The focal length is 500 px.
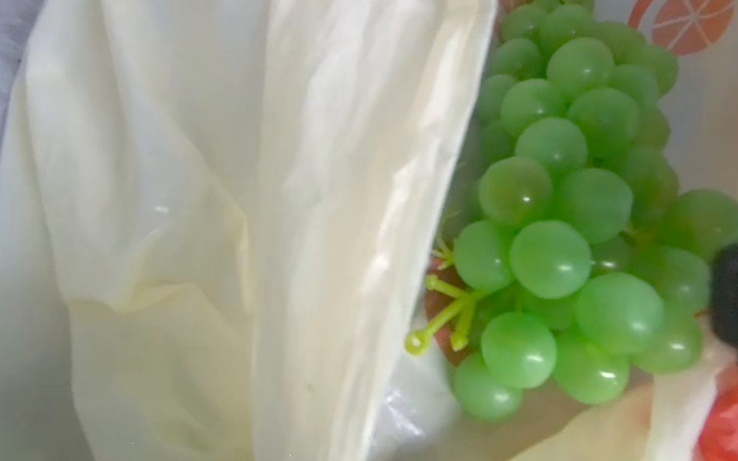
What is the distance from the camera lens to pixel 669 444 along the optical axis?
0.412 ft

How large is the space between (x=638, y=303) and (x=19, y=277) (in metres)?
0.140

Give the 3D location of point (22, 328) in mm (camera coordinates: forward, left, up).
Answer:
(104, 78, -20)

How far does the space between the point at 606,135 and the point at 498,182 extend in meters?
0.033

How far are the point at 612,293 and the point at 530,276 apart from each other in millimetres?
18

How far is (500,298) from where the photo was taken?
143 millimetres

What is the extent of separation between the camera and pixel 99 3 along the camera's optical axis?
0.406 ft

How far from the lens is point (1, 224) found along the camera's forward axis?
0.347ft

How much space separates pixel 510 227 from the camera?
135 millimetres

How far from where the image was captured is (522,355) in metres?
0.128

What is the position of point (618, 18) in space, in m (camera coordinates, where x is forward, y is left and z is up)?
(0.196, -0.090, 0.074)

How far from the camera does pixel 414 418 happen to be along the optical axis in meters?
0.143

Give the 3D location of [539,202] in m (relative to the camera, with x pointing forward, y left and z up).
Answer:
(0.133, -0.041, 0.007)

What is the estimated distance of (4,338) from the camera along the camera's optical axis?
102mm

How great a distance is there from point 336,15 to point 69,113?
86mm

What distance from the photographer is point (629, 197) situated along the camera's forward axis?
0.432 ft

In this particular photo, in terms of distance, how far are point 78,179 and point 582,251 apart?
0.122 metres
